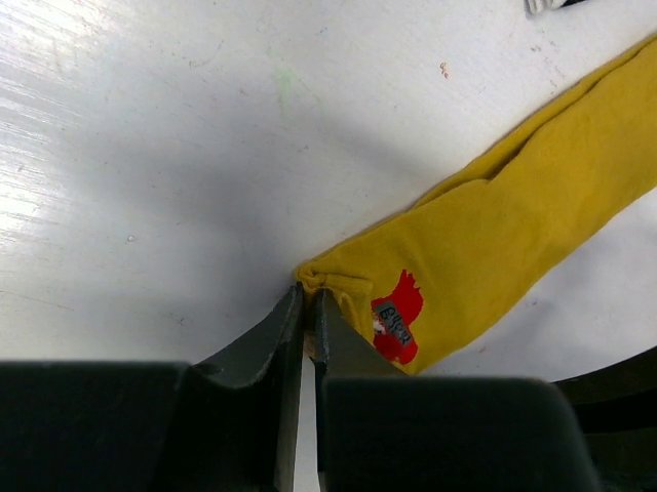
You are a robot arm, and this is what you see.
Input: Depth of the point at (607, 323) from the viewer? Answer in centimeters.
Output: 27.5 centimeters
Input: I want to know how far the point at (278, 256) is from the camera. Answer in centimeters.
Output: 14.6 centimeters
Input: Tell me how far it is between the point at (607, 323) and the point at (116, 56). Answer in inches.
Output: 12.5 inches
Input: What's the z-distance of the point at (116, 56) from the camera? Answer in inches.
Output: 4.1 inches
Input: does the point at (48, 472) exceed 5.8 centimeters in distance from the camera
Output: Nope
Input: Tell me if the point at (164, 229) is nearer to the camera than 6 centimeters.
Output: Nope
